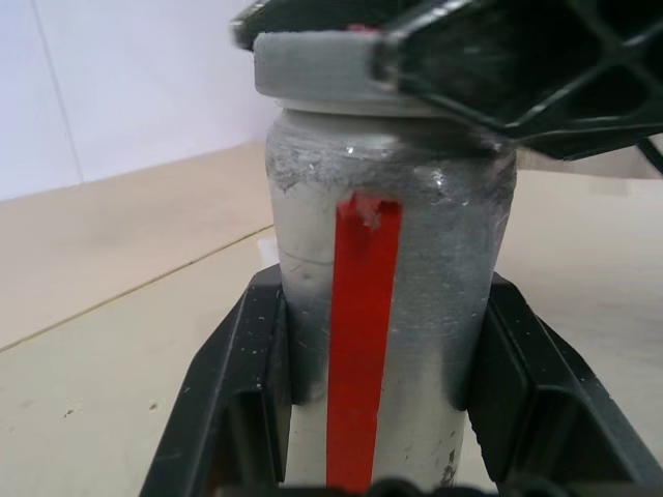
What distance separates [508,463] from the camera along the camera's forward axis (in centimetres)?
6.6

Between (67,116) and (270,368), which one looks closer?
(270,368)

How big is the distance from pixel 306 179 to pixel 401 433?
5.0cm

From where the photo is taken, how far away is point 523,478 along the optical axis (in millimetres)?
65

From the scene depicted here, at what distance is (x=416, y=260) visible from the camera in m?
0.060

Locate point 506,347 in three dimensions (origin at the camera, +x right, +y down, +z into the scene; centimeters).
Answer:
(2.8, 1.6, 6.5)

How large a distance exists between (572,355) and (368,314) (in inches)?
1.31

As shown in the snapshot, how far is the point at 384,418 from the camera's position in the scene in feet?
0.242

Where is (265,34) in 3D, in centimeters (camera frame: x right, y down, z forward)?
(-1.0, -3.2, 6.0)

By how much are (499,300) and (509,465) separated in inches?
1.07

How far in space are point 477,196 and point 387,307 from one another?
2.1 cm

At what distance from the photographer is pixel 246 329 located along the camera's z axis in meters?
0.068

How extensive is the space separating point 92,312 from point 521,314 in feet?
1.060

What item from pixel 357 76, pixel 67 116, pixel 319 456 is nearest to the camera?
pixel 357 76

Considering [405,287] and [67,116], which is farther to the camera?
[67,116]

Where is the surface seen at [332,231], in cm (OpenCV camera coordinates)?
(0.0, -0.3, 6.2)

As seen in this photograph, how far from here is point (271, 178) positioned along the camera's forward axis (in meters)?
0.068

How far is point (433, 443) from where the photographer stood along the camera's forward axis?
7.9 cm

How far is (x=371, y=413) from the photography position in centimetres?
6.9

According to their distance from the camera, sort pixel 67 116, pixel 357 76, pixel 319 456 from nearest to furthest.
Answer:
1. pixel 357 76
2. pixel 319 456
3. pixel 67 116

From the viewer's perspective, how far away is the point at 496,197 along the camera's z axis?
0.202 ft
